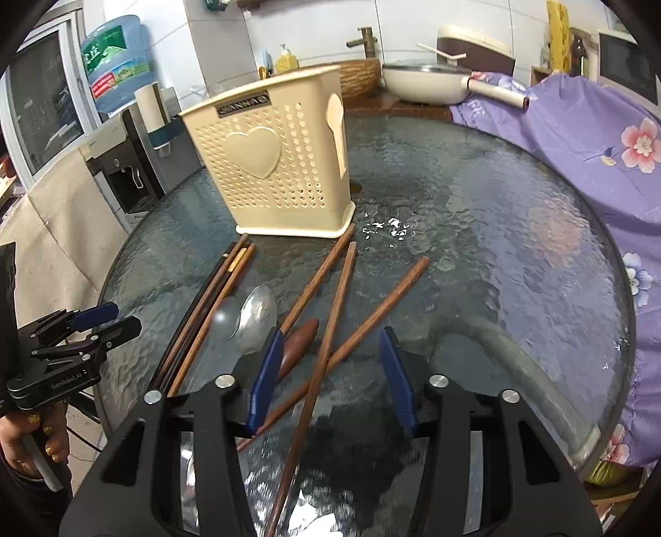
**Question:** Find the distance between the white pan at (430, 83) and the camera.
**Answer:** 51.8 centimeters

**Question:** depth of the brown wooden spoon at (300, 343)
**Answer:** 16.6 centimeters

**Question:** How much distance separates the camera from the spot at (524, 364)?
**Answer:** 13.3 centimeters

**Question:** Which is the more faraway one, the spot at (294, 292) or the spot at (112, 277)?
**Answer:** The spot at (112, 277)

**Question:** Tell me the distance from the camera to the spot at (162, 179).
**Answer:** 74.6 centimeters

**Question:** Depth to the spot at (231, 380), please.
**Answer:** 7.5 centimeters

